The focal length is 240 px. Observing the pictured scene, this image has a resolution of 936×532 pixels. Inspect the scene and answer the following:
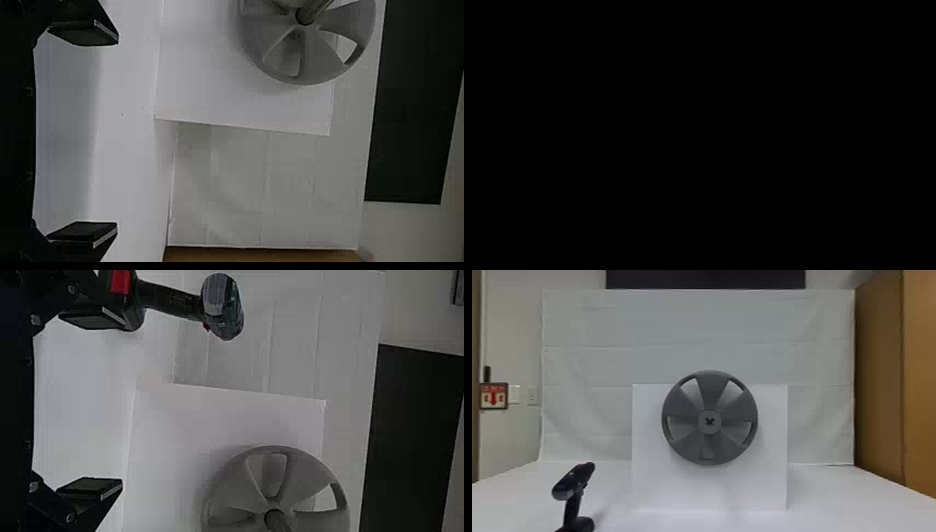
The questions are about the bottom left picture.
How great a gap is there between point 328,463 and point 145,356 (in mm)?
1002

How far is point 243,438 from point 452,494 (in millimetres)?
1494

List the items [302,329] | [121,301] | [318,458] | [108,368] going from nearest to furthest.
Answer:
[121,301] → [108,368] → [318,458] → [302,329]

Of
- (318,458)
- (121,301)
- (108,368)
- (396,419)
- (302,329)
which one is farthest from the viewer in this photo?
(396,419)

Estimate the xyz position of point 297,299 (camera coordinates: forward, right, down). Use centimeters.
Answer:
(111.2, 31.1, -48.6)

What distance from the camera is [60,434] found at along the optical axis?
0.220 metres

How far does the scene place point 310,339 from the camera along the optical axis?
44.12 inches

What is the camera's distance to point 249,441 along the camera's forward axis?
49.3 centimetres

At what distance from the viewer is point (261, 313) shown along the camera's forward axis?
1088 millimetres

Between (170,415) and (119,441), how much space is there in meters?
0.106

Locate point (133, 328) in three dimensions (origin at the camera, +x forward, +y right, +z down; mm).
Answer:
(320, -134, -101)

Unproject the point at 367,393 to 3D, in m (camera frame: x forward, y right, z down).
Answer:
(1.168, 0.675, -0.044)

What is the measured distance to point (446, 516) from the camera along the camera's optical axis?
128.8 centimetres

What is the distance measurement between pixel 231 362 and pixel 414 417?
39.58 inches

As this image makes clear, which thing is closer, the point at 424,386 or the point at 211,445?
the point at 211,445

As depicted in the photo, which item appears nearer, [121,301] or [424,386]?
[121,301]

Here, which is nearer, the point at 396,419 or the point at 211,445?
the point at 211,445

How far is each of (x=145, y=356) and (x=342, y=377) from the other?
0.970m

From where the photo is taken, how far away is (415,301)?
1.208m

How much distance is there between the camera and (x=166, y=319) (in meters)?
0.733

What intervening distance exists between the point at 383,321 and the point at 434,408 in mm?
537

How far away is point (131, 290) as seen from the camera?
0.876ft

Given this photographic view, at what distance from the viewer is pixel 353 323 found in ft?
3.781
